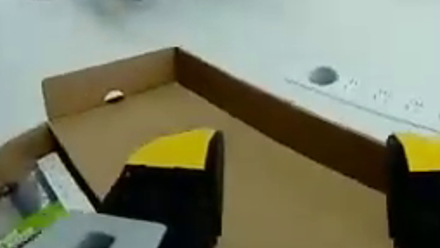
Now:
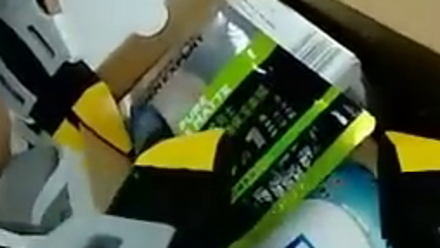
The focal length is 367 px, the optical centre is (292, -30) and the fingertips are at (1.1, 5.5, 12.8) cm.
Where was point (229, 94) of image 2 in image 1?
[32, 234]
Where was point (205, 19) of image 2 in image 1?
[21, 172]
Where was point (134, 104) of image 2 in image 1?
out of view
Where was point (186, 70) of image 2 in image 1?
[10, 202]
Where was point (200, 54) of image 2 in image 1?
[18, 195]
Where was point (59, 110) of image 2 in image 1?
out of view
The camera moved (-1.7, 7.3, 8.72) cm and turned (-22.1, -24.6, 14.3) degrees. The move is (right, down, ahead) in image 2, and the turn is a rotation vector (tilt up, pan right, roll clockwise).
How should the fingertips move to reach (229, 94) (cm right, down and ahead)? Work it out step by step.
Same point in image 1: (32, 234)
Lens distortion: too large to triangulate
Depth by eye ≈ 18.8 cm
Right of the camera ≈ -3.4 cm
Down from the camera ≈ 6.7 cm
From the fingertips = (right, down, depth) − fingertips = (-3.4, 6.7, 18.8) − (1.1, 5.5, 12.8) = (-4.5, 1.2, 6.0) cm
Would the fingertips close on that exact spot? no
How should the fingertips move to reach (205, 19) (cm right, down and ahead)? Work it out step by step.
Same point in image 1: (21, 172)
Lens distortion: too large to triangulate
Depth by eye ≈ 26.0 cm
Right of the camera ≈ -6.3 cm
Down from the camera ≈ 3.6 cm
From the fingertips = (right, down, depth) − fingertips = (-6.3, 3.6, 26.0) − (1.1, 5.5, 12.8) = (-7.4, -1.9, 13.2) cm
Would the fingertips close on that exact spot? no
